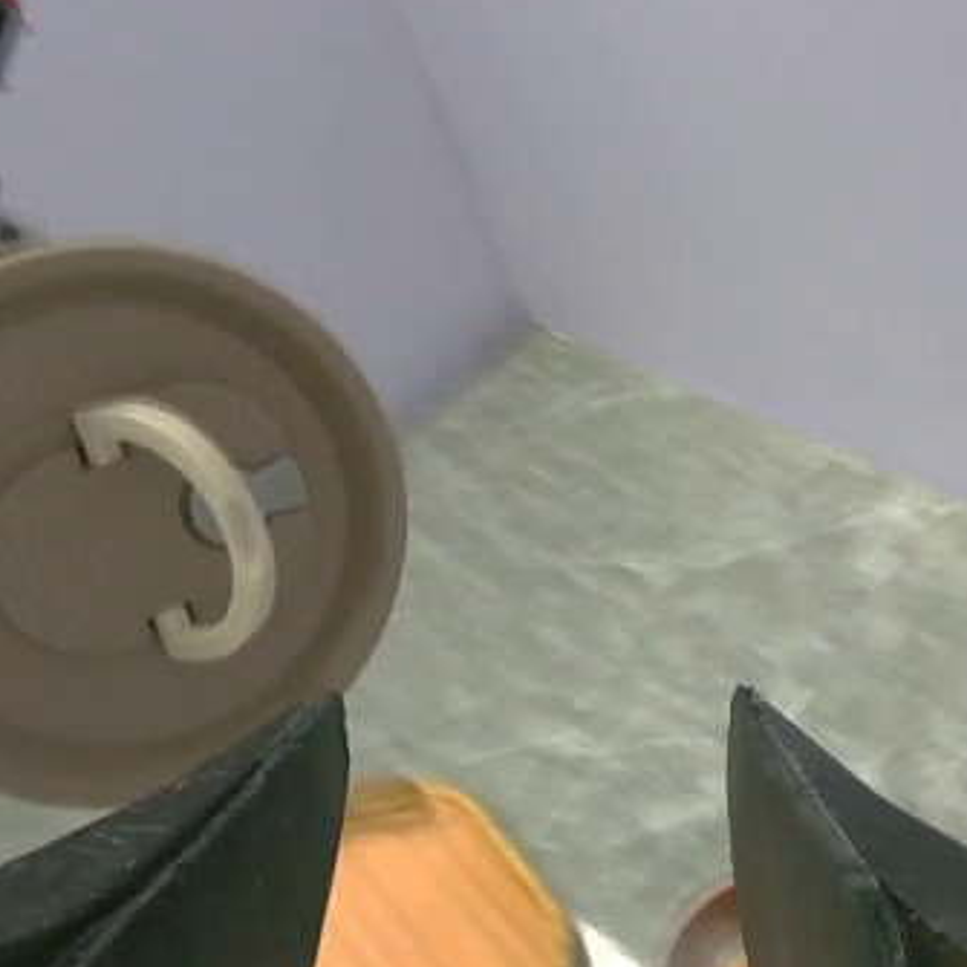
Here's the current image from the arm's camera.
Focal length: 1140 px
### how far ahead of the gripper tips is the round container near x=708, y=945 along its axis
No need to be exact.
About 14 cm

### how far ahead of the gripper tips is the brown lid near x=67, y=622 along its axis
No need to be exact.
About 5 cm

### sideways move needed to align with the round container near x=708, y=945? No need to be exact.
Right: 7 cm

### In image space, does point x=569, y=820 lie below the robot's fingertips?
Yes

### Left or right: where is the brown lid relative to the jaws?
Left

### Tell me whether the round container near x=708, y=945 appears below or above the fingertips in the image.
Below

